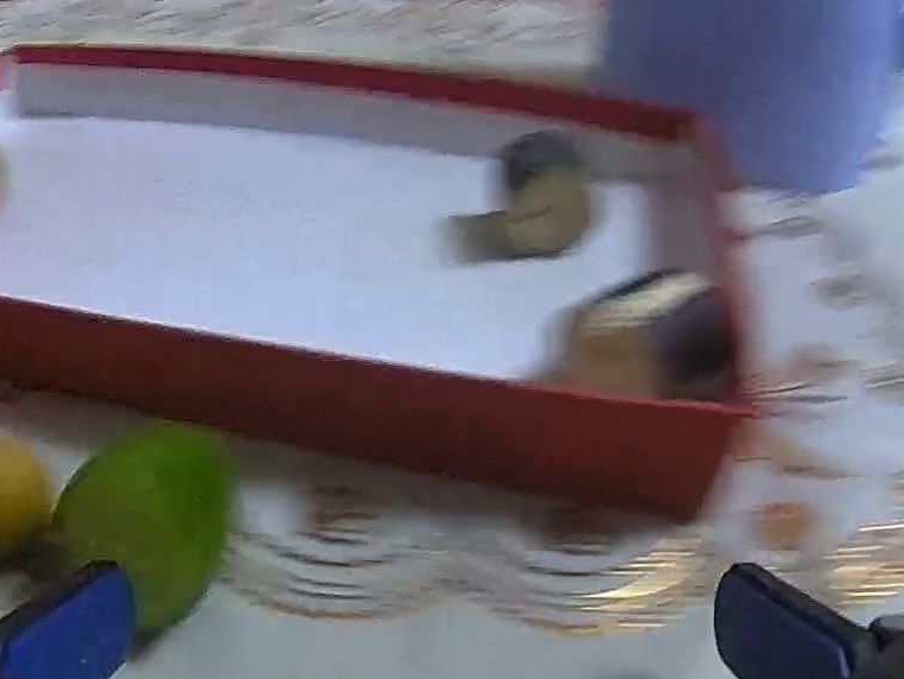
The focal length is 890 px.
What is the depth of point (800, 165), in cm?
36.5
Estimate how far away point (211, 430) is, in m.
0.214
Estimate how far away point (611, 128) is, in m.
0.336
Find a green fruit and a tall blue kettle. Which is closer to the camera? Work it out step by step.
Green fruit: at (148, 503), depth ≈ 15.5 cm
Tall blue kettle: at (761, 11), depth ≈ 33.7 cm
Compare the depths: 15.5 < 33.7
Answer: green fruit
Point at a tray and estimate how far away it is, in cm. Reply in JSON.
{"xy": [214, 235], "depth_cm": 29.4}
